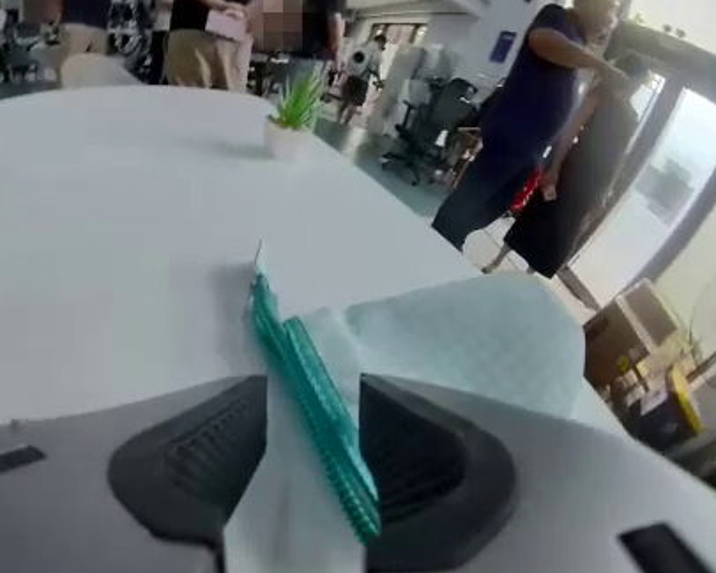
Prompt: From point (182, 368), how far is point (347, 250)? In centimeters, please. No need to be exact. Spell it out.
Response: sixteen centimetres

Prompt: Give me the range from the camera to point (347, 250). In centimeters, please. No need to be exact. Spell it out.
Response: twenty-four centimetres

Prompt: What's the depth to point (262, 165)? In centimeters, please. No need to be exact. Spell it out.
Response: twenty-eight centimetres

